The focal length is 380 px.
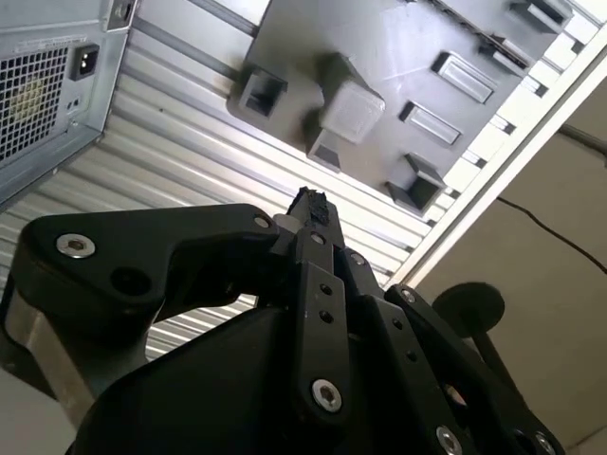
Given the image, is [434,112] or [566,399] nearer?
[434,112]

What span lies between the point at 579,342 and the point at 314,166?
199.8 centimetres

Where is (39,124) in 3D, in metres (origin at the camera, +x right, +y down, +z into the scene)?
(-0.184, -0.071, 0.259)

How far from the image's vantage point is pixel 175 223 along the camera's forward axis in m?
0.089

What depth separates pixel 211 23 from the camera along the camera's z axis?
30.3 centimetres

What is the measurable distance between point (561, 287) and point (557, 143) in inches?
26.97

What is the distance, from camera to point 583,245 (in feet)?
4.724

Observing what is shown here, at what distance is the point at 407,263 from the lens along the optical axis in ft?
1.440

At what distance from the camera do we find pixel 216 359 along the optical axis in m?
0.068

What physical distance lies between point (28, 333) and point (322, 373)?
0.056 meters

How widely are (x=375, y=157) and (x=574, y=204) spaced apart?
1337 mm

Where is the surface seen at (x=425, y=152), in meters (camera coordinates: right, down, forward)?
(0.117, -0.071, 0.356)

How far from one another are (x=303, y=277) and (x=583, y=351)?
7.404 feet

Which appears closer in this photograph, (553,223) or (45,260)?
(45,260)

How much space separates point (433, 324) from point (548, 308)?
1.876 metres

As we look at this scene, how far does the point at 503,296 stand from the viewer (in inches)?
61.94

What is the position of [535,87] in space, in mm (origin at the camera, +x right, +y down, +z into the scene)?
(209, -125, 334)

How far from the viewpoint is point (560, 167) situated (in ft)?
4.124

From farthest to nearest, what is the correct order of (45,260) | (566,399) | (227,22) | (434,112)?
(566,399) → (434,112) → (227,22) → (45,260)

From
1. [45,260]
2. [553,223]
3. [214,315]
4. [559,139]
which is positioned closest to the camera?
[45,260]

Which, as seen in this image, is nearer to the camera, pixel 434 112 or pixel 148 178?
pixel 434 112

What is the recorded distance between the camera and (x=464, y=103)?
0.332 metres

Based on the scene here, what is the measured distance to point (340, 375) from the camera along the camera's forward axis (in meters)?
0.068
